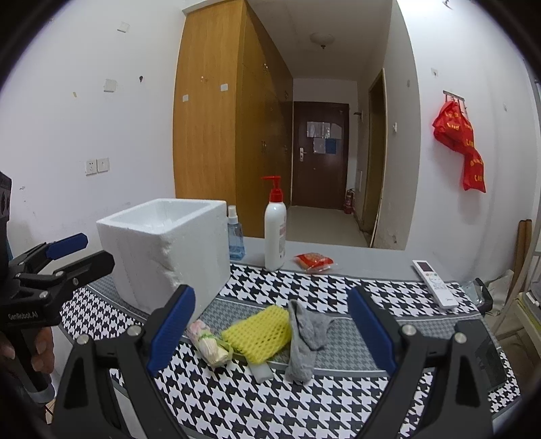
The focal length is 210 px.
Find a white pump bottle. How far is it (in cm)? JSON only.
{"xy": [276, 233], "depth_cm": 41.5}
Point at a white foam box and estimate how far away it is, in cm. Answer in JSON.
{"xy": [166, 250], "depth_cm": 22.3}
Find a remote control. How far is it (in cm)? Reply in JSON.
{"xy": [436, 284], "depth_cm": 32.5}
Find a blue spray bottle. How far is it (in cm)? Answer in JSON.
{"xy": [235, 238], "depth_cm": 47.7}
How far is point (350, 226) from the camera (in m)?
2.906
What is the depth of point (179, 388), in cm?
17.6
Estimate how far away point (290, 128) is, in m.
3.345
